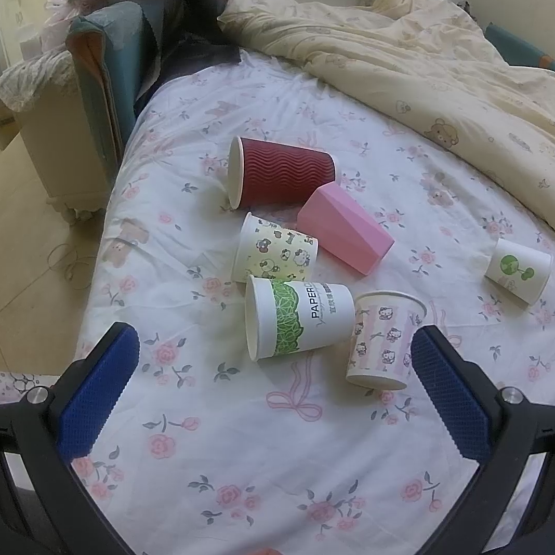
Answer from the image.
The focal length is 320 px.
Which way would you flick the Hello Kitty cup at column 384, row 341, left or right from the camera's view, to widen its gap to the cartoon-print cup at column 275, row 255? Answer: right
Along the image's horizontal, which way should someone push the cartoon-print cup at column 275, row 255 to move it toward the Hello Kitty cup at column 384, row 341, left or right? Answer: right
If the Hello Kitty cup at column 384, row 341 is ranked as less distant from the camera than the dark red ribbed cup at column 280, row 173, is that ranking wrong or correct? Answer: correct
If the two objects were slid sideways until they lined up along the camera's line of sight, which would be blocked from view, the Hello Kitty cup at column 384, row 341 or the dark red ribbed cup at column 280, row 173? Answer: the dark red ribbed cup
